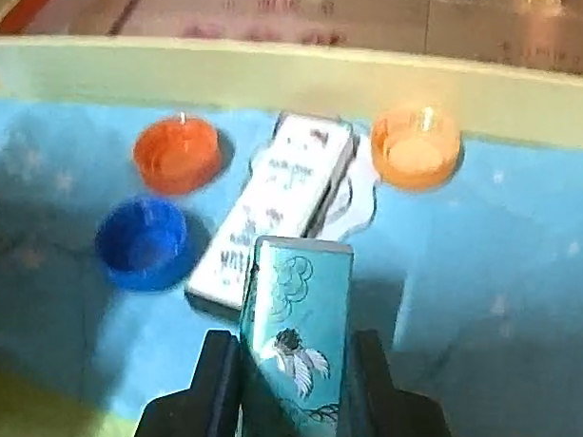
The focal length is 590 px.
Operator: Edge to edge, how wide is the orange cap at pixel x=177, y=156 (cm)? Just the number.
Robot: 3.0
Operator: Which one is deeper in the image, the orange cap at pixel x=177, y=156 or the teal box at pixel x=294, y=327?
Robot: orange cap
